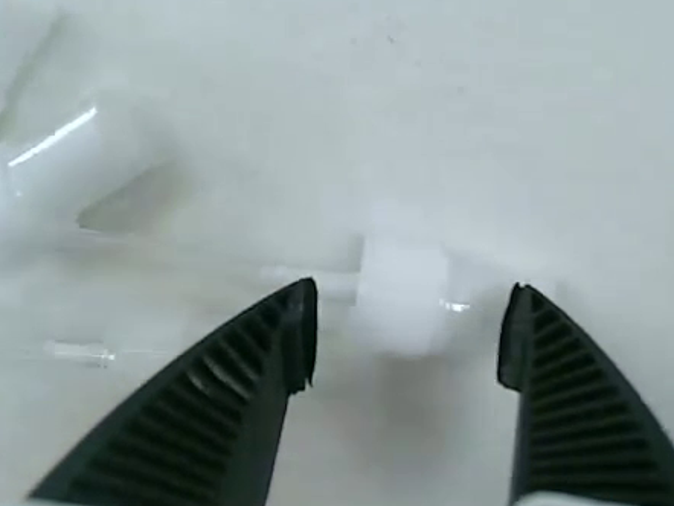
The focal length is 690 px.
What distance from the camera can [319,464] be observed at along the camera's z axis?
0.17m

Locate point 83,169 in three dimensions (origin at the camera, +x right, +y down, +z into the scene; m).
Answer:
(-0.053, -0.017, 0.145)

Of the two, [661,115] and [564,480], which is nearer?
[564,480]

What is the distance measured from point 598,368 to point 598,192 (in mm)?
41

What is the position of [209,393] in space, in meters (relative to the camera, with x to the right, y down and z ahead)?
(-0.019, 0.021, 0.106)

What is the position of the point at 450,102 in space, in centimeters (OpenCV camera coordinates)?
(2.2, -2.9, 13.1)

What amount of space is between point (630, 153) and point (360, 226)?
5.4cm

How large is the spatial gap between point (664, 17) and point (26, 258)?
0.465ft

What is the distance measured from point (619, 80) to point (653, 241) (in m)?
0.03

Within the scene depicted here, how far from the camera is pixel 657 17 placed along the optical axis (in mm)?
119

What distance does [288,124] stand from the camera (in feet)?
0.45

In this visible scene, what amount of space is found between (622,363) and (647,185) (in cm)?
3.8

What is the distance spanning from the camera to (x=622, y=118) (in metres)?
0.13

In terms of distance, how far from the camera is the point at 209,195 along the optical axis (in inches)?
5.76

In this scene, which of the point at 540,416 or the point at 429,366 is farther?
the point at 429,366

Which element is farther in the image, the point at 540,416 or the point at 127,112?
the point at 127,112

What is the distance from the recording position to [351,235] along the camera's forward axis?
5.59 inches

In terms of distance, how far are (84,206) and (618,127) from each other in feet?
0.36

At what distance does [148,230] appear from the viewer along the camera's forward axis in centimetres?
15.2

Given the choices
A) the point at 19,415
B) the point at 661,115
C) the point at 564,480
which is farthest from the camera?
the point at 19,415

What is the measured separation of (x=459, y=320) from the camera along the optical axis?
0.475 feet

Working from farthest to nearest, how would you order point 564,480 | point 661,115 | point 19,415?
point 19,415, point 661,115, point 564,480

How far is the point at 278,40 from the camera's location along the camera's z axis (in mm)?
133
